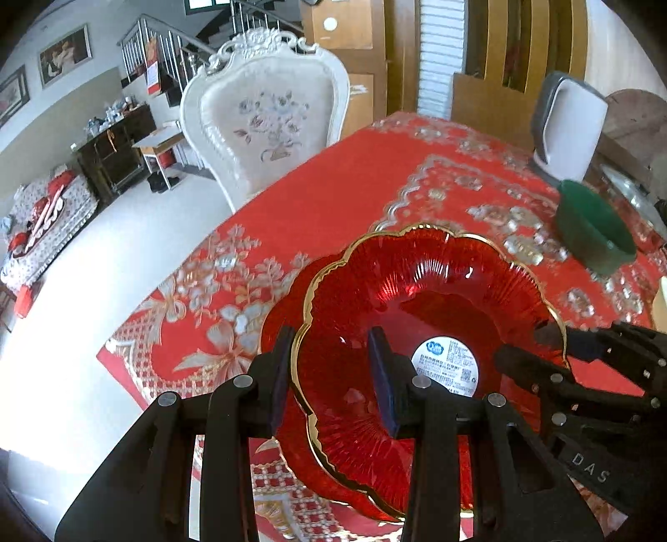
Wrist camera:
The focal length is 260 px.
measured depth of the white ornate chair at (267, 121) (centimeters) = 60.4
the red tablecloth at (333, 200) or the point at (255, 262) farther away = red tablecloth at (333, 200)
camera range gap the point at (411, 79) over the point at (534, 370) (centimeters) = 71.1
camera-to-point at (137, 271) distance (centimeters) = 131.0
depth of the point at (145, 99) (centimeters) = 183.2
nearer the camera, the point at (433, 103) or the point at (302, 490) = point at (302, 490)
direct distance the red tablecloth at (333, 200)–the white ornate chair at (267, 121) (centimeters) = 46.6
